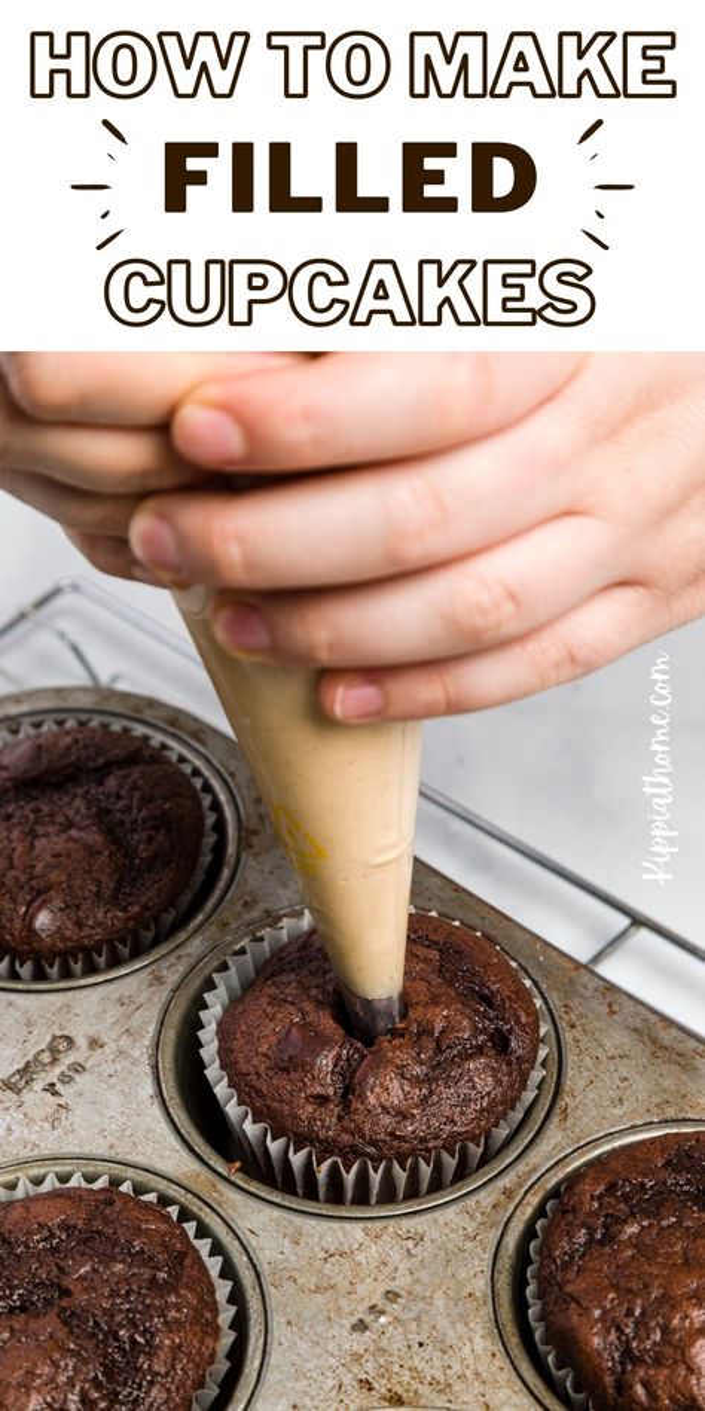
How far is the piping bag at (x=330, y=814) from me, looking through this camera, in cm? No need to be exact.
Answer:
40
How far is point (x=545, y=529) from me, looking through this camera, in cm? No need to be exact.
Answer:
36
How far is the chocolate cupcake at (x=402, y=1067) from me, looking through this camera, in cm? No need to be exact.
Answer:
46
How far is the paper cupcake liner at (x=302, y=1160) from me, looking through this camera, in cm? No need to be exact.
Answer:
45
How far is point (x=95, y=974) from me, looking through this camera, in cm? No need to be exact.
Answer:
50
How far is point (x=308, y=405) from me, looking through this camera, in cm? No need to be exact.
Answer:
32
